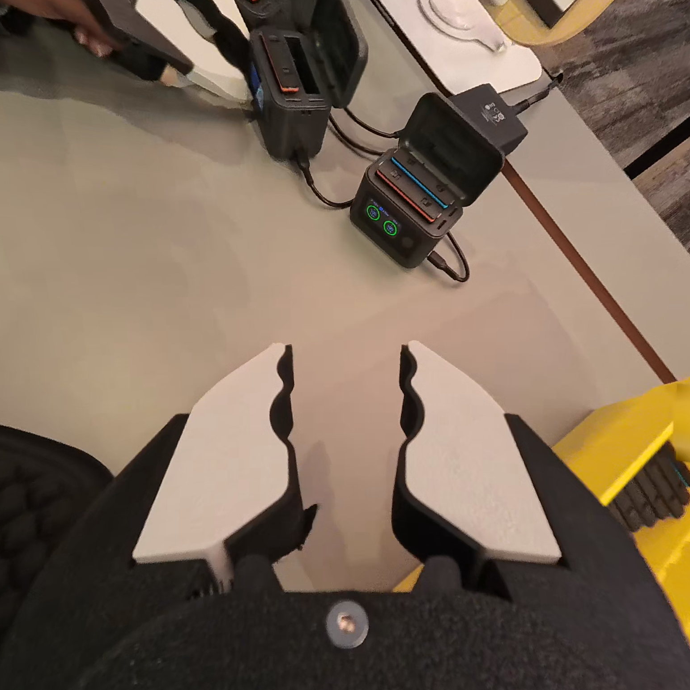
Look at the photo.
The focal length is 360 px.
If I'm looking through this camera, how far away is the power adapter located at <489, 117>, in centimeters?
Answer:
37 cm.
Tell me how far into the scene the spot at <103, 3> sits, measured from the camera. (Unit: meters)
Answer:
0.23 m.
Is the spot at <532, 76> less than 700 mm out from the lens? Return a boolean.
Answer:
True
